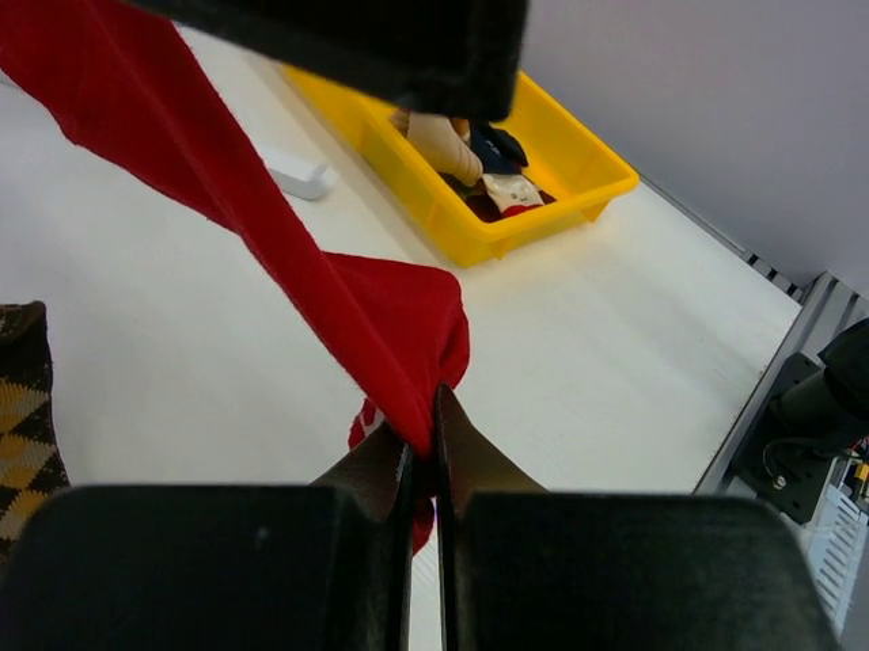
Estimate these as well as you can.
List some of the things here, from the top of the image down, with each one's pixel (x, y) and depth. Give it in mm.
beige cloth: [435, 137]; 468 mm
dark blue cloth: [498, 152]; 571 mm
yellow plastic bin: [583, 174]; 604 mm
white plastic object: [299, 178]; 467 mm

